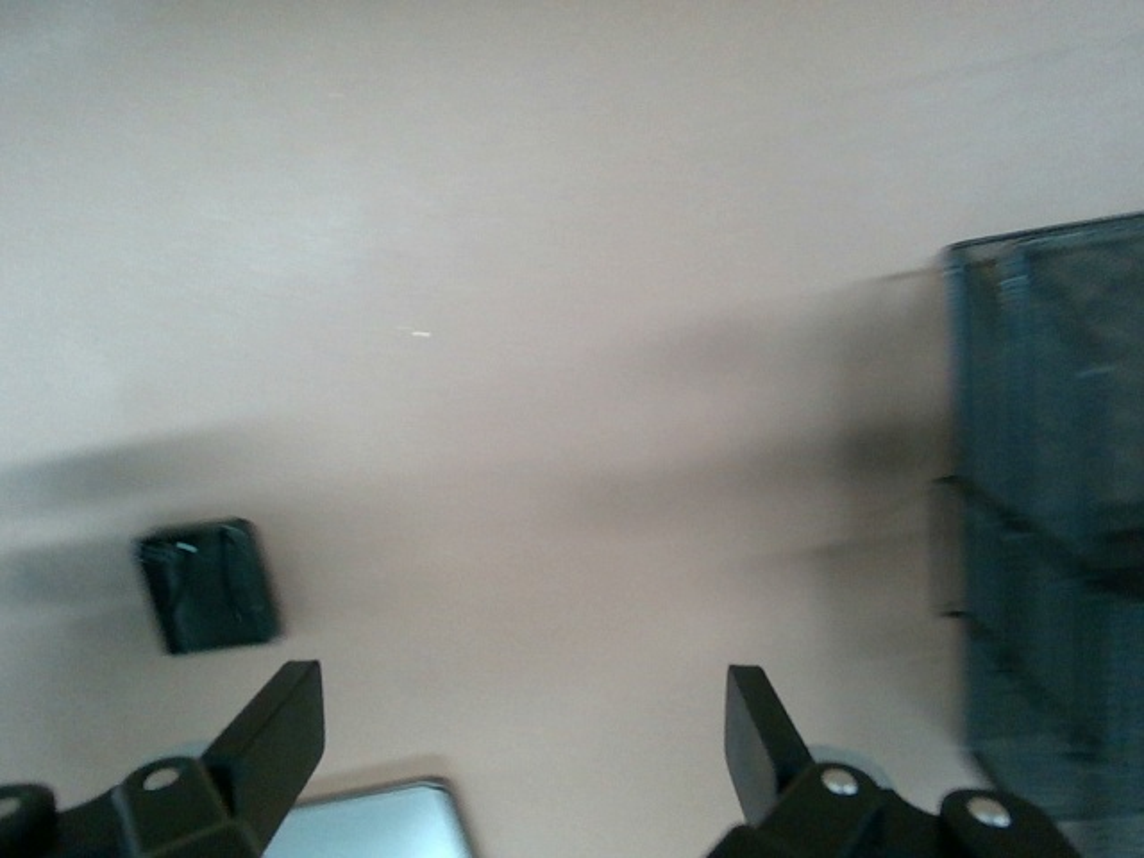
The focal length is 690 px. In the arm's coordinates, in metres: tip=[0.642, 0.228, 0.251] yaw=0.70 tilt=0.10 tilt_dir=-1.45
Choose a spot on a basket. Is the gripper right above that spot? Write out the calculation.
Basket: pixel (1055, 537)
Spot straight below the gripper: (576, 447)
Offset right in the image ≈ 0.226 m
Offset up in the image ≈ -0.023 m
Image right, in the arm's axes = (cos(yaw), sin(yaw)) = (cos(0.70), sin(0.70)) = (0.765, 0.644)
Image up, in the arm's axes = (-sin(yaw), cos(yaw)) = (-0.644, 0.765)
Move = offset right × image right + offset up × image up = 0.226 × (0.765, 0.644) + (-0.023) × (-0.644, 0.765) = (0.188, 0.128) m
Goal = tip + move = (0.642, 0.228) + (0.188, 0.128) = (0.830, 0.356) m
Distance to move = √(0.188² + 0.128²) = 0.227 m
Lined up (within 0.02 m)? 0.227 ≥ 0.02, so no
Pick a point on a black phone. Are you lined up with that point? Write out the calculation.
Black phone: pixel (210, 583)
Spot straight below the gripper: (576, 447)
Offset right in the image ≈ -0.232 m
Offset up in the image ≈ -0.086 m
Image right, in the arm's axes = (cos(yaw), sin(yaw)) = (cos(0.70), sin(0.70)) = (0.765, 0.644)
Image up, in the arm's axes = (-sin(yaw), cos(yaw)) = (-0.644, 0.765)
Move = offset right × image right + offset up × image up = -0.232 × (0.765, 0.644) + (-0.086) × (-0.644, 0.765) = (-0.122, -0.215) m
Goal = tip + move = (0.642, 0.228) + (-0.122, -0.215) = (0.520, 0.013) m
Distance to move = √((-0.122)² + (-0.215)²) = 0.247 m
Lined up (within 0.02 m)? 0.247 ≥ 0.02, so no
